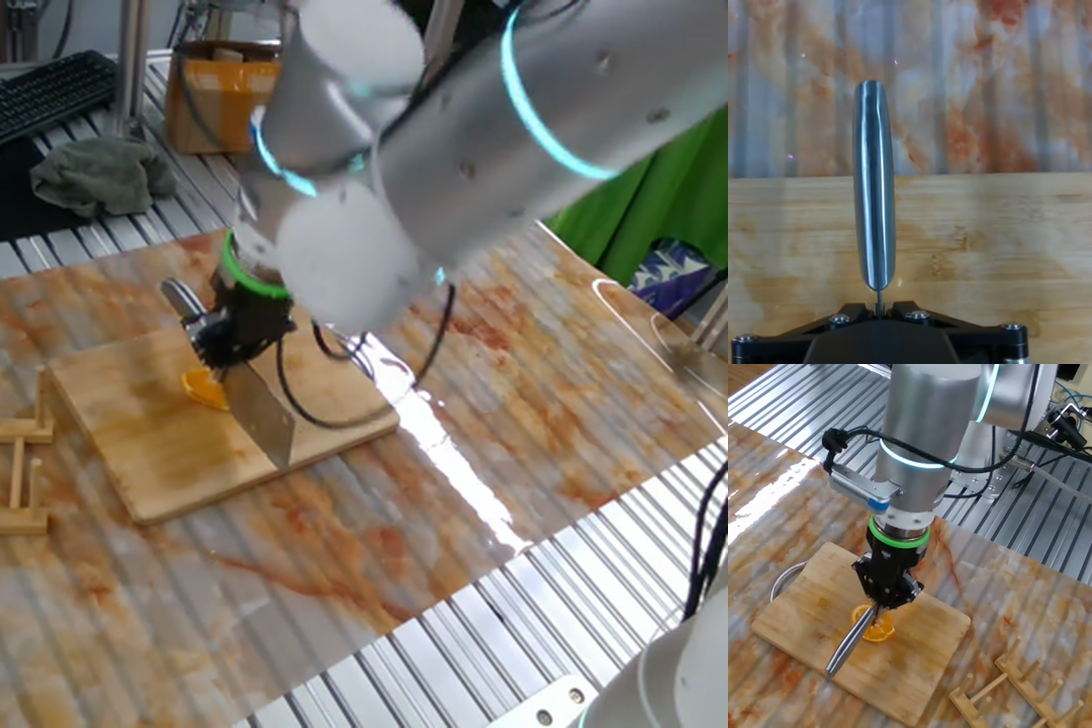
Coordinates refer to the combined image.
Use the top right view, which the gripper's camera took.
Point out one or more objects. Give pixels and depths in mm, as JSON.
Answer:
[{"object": "knife", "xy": [873, 192], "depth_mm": 160}, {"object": "board", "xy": [1000, 264], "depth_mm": 330}]

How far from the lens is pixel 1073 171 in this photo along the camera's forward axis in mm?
363

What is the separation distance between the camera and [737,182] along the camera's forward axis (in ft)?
1.085

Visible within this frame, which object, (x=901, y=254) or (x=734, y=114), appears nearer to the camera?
(x=901, y=254)

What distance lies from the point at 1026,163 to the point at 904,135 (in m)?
0.097

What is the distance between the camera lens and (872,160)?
159 mm

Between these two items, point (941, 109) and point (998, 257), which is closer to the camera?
point (998, 257)

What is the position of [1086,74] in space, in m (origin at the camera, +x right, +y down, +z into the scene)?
(0.141, -0.086, 0.379)

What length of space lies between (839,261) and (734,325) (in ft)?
0.277

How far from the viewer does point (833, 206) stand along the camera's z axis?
33.1 centimetres

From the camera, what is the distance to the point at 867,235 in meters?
0.161

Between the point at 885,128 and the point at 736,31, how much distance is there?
0.879 feet

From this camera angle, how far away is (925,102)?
1.205 ft

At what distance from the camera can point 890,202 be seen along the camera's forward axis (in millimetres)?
164

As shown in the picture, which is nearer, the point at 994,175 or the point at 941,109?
the point at 994,175

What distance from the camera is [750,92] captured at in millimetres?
361

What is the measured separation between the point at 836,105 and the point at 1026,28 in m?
0.168

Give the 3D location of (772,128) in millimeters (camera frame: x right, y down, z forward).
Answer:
(-109, -42, 356)
